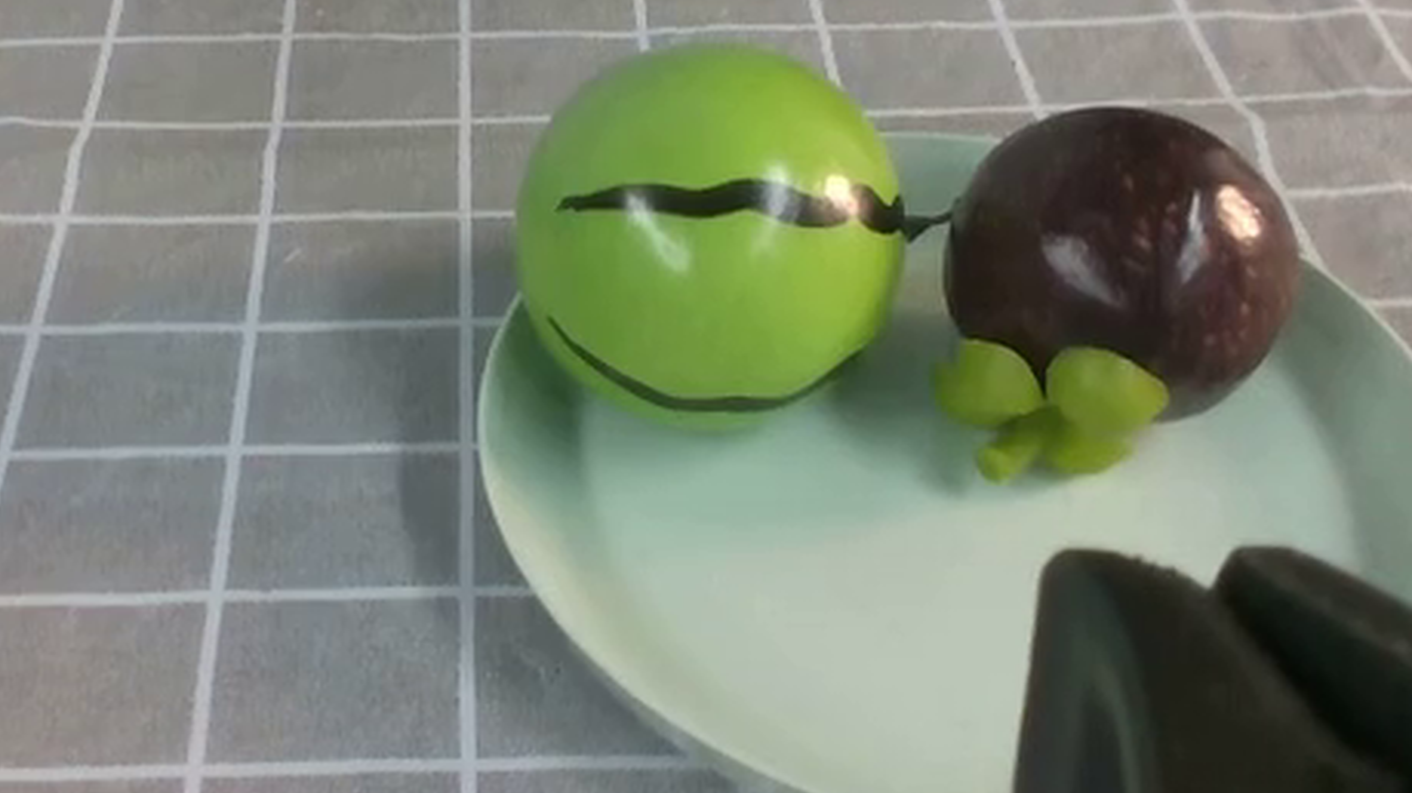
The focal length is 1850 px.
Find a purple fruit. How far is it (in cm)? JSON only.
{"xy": [1124, 268], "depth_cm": 35.6}
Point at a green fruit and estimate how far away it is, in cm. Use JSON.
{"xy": [702, 275], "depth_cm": 35.8}
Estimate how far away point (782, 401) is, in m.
0.377
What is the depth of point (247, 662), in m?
0.363
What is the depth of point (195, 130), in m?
0.499
